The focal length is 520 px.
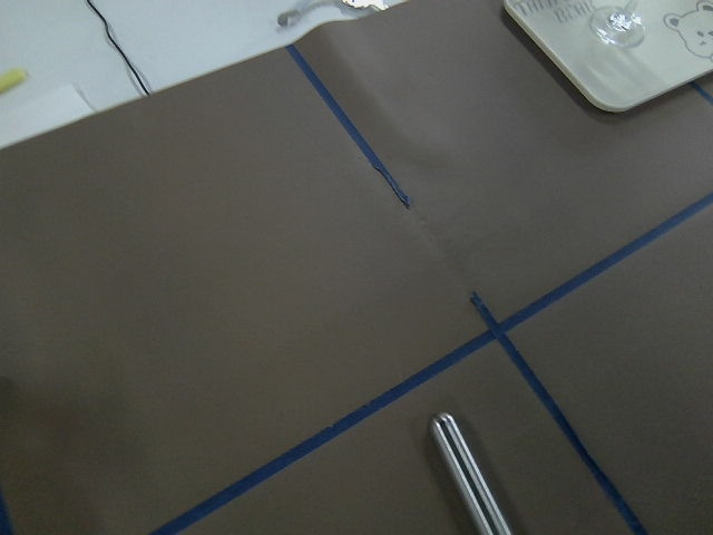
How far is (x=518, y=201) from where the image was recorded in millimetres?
519

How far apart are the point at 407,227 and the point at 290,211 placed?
11.2 centimetres

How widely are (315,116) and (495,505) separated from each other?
0.400 metres

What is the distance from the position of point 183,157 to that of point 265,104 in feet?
0.345

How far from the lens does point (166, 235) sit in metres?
0.471

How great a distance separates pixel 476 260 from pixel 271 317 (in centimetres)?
19.6

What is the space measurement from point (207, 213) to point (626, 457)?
41.8 centimetres

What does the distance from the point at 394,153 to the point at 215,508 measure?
1.185ft

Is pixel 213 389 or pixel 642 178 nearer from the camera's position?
pixel 213 389

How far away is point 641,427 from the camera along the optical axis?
432 mm

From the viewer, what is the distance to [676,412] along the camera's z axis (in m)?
0.440

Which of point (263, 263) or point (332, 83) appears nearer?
point (263, 263)

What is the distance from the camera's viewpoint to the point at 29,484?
37.9cm

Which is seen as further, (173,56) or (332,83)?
(173,56)

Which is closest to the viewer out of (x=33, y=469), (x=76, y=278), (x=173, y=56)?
(x=33, y=469)

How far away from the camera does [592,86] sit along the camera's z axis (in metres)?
0.591

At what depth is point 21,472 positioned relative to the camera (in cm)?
38.2

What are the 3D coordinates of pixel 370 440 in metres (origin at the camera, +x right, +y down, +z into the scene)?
(0.011, 0.135, 0.411)

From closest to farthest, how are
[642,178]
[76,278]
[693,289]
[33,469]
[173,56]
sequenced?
[33,469], [76,278], [693,289], [642,178], [173,56]

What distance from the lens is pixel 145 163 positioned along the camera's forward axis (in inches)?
19.74

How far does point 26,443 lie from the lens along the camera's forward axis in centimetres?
39.0

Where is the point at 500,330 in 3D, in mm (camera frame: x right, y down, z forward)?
(127, 53, 459)

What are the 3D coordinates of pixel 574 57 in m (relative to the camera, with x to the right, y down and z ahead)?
(0.256, -0.251, 0.609)
